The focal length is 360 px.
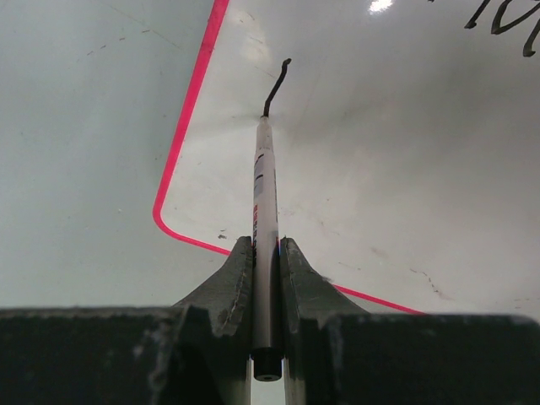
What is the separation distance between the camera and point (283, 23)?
0.158 meters

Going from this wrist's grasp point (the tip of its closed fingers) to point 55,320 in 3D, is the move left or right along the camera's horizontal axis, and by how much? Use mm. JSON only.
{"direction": "left", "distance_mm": 20}

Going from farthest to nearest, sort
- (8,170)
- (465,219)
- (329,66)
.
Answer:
(8,170) > (465,219) > (329,66)

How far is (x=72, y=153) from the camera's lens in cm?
27.8

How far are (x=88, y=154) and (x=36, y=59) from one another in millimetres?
79

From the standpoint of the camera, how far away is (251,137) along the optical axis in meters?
0.203

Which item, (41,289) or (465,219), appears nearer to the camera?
(465,219)

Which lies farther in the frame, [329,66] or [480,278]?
[480,278]

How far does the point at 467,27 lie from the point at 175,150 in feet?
0.521

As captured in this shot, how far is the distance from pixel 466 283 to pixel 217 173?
215 millimetres

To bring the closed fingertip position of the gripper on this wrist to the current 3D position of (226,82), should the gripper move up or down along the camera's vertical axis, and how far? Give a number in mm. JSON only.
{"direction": "up", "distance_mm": 77}

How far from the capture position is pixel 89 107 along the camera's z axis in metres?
0.280

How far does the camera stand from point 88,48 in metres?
0.279

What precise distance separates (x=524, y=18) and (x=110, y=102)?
267 millimetres

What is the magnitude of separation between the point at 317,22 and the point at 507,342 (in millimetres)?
154

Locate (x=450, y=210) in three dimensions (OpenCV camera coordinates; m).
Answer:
(0.115, 0.005, 0.230)

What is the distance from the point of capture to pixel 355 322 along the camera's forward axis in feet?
0.111

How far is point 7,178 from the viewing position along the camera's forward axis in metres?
0.268

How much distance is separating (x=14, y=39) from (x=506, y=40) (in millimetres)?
317

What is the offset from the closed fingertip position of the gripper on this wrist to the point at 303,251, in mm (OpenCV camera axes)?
(25, 19, 124)

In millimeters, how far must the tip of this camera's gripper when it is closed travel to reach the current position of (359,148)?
87

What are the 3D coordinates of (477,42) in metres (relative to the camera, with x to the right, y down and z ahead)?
(0.090, -0.070, 0.157)

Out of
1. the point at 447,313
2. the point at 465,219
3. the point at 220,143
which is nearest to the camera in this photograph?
the point at 220,143

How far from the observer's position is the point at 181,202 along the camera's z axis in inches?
9.69

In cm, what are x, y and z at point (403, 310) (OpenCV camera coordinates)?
(11.9, 9.7, 32.2)

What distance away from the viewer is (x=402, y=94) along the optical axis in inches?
6.96

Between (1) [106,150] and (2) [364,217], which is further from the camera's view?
(1) [106,150]
